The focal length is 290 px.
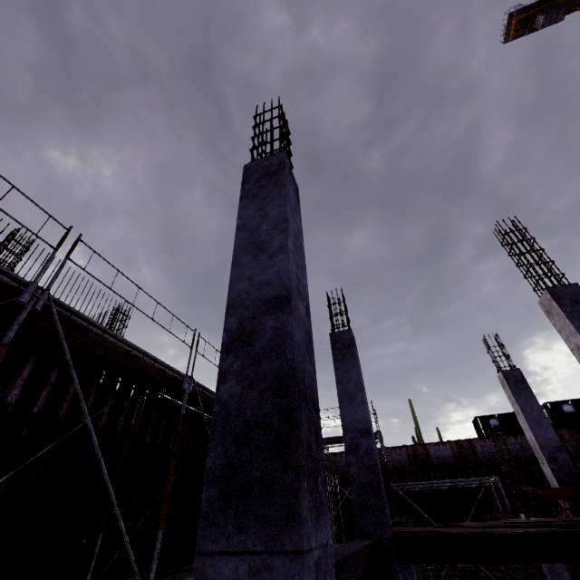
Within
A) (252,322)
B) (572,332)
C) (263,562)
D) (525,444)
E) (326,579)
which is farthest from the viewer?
(525,444)

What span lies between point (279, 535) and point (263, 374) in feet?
2.84

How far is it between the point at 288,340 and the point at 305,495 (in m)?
0.93

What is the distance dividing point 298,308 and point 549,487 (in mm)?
31216

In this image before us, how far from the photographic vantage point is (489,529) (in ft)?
16.4

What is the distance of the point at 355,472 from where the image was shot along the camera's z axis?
573 cm

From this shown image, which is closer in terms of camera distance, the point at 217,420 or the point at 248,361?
the point at 217,420

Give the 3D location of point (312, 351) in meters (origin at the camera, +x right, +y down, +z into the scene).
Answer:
(0.20, 0.55, 2.59)

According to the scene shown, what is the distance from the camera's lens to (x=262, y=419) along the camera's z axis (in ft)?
6.05

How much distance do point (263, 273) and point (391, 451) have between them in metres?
32.3

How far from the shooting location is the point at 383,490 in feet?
18.4

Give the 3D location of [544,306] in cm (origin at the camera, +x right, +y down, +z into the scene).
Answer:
(591, 39, 675)

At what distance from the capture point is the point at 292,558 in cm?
139

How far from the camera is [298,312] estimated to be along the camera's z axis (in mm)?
2455

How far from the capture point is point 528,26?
127ft

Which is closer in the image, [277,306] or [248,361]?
[248,361]

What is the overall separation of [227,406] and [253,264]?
1.29m

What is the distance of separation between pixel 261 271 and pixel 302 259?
70cm

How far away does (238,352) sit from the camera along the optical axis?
2.21m

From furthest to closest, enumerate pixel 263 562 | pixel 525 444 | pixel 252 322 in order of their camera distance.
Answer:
1. pixel 525 444
2. pixel 252 322
3. pixel 263 562

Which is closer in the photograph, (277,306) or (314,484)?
(314,484)

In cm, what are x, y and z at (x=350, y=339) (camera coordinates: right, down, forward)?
(154, 127, 743)

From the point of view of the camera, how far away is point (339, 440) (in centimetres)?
1459
